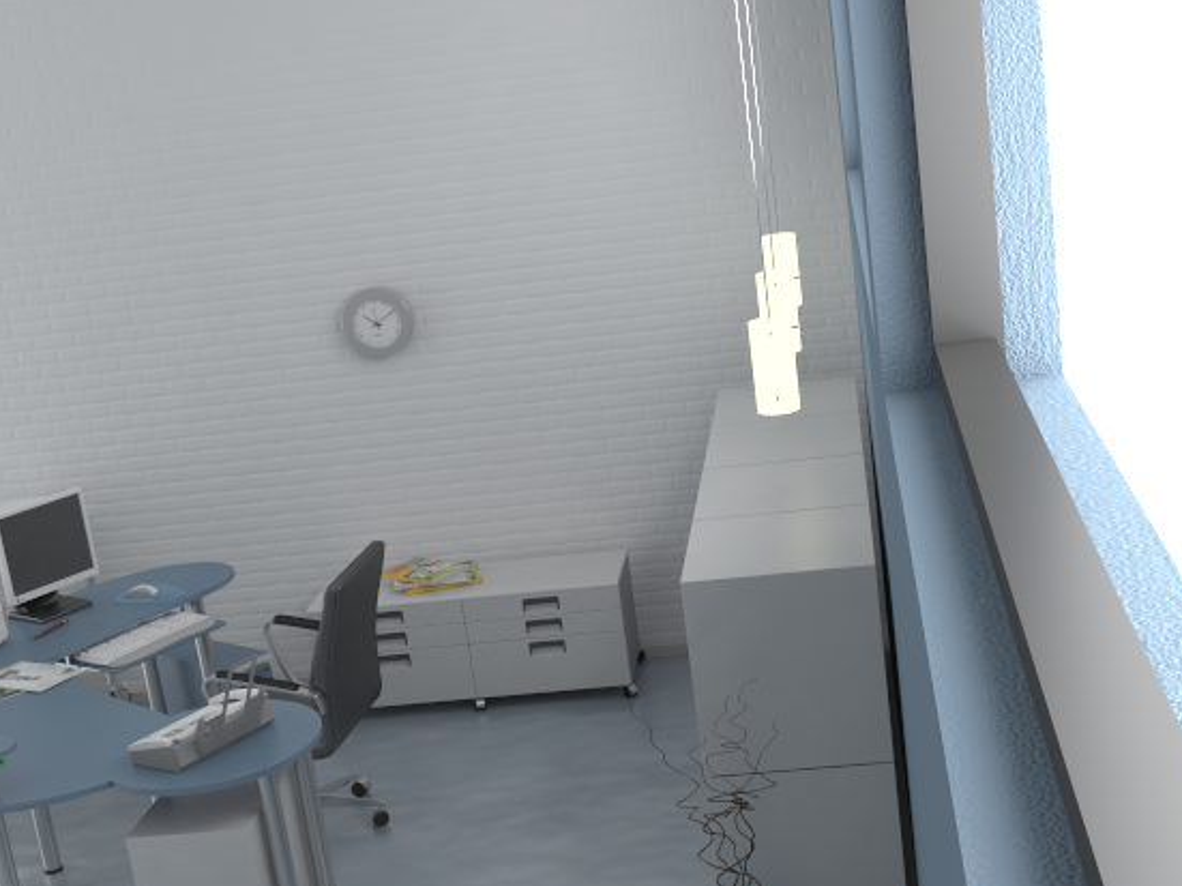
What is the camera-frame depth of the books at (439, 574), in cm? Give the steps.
Edges: (388, 579), (477, 563)
Actual size across the view ≈ 35.8 cm
Size in pixels = √((477 − 388)² + (579 − 563)²) = 90 px
Focal length ≈ 1900 px
Distance = focal length × actual size ÷ size in pixels = 1900 × 35.8 ÷ 90 = 755.8 cm
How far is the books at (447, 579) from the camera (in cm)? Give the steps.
Edges: (403, 586), (480, 573)
Actual size across the view ≈ 31.0 cm
Size in pixels = √((480 − 403)² + (586 − 573)²) = 78 px
Distance = focal length × actual size ÷ size in pixels = 1900 × 31.0 ÷ 78 = 755.1 cm
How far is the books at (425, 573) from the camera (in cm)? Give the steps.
Edges: (385, 577), (476, 562)
Actual size across the view ≈ 37.0 cm
Size in pixels = √((476 − 385)² + (577 − 562)²) = 92 px
Distance = focal length × actual size ÷ size in pixels = 1900 × 37.0 ÷ 92 = 764.1 cm
